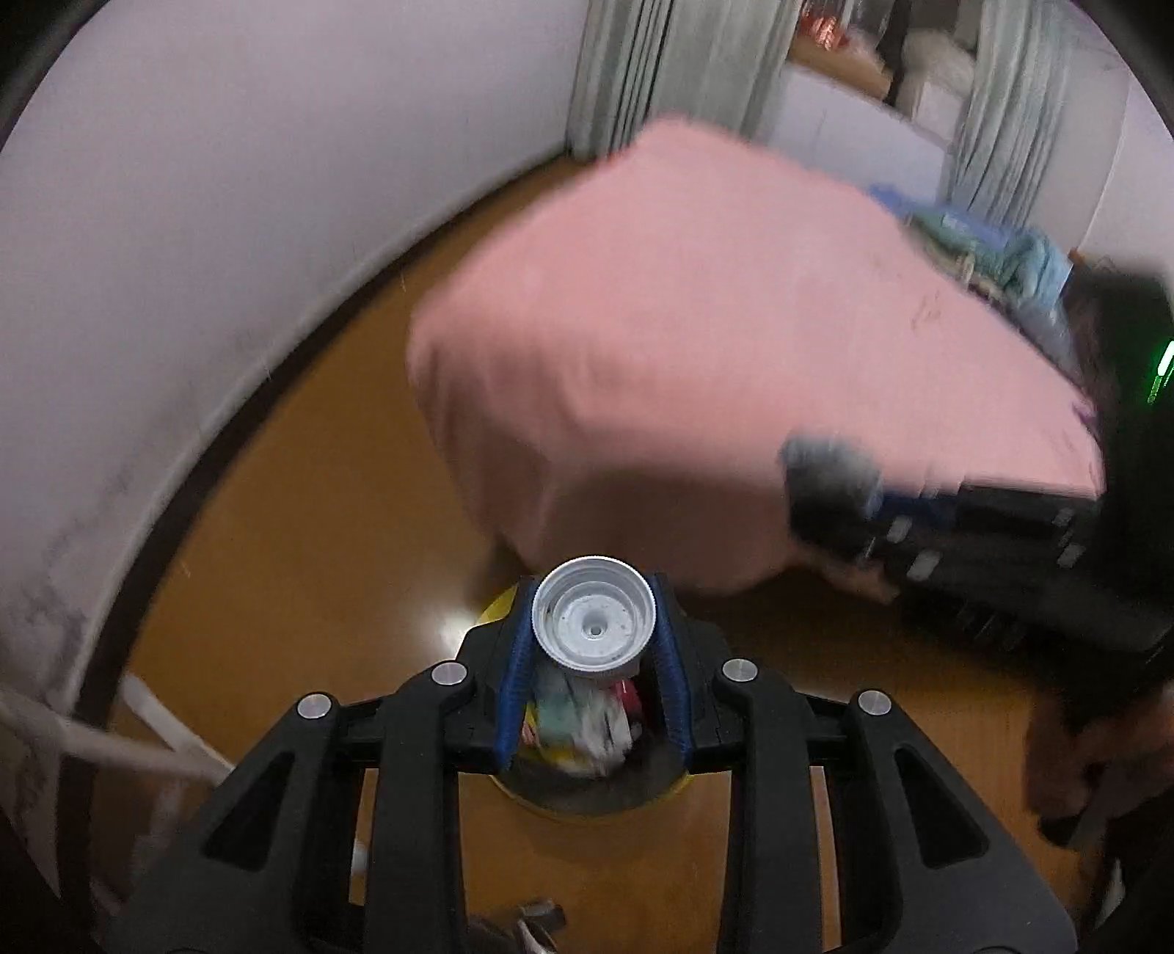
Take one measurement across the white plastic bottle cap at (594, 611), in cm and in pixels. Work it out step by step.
Real size ~ 3.0 cm
Edge pixels: (574, 672), (612, 558)
Size in the image = sqrt((612 - 574)**2 + (672 - 558)**2) = 120 px
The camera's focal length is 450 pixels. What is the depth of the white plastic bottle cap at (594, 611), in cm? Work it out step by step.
Depth = focal length * real size / size in the image = 450 * 3.0 / 120 = 11.2 cm
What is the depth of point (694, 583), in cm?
47.0
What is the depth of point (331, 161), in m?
0.664
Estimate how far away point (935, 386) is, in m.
0.522
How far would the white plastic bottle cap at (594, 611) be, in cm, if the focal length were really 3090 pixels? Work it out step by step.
Depth = focal length * real size / size in the image = 3090 * 3.0 / 120 = 77.2 cm
